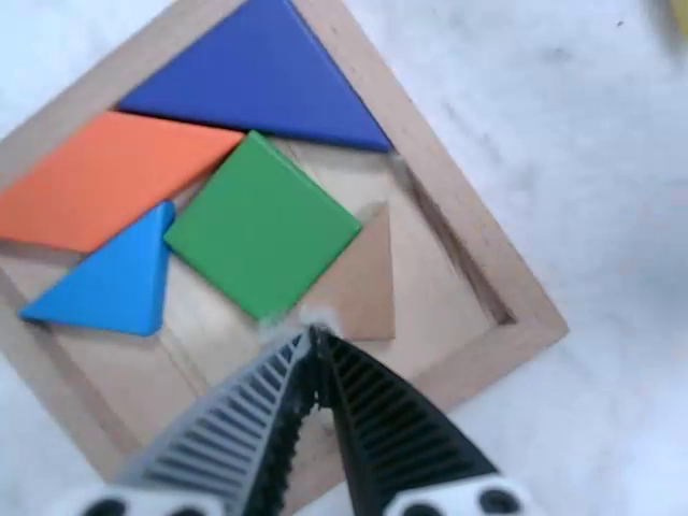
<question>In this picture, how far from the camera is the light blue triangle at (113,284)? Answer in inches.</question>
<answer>Estimated at 4.7 inches.</answer>
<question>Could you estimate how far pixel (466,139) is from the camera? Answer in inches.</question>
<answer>Maybe 4.8 inches.</answer>
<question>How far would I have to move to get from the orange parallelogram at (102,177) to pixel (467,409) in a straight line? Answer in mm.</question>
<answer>They're about 108 millimeters apart.</answer>
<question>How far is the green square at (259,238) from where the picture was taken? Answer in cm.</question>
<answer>The camera is 11.7 centimeters from the green square at (259,238).</answer>
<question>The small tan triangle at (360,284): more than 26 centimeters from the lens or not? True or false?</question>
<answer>false</answer>
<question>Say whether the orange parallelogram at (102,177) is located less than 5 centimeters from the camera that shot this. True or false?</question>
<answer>false</answer>
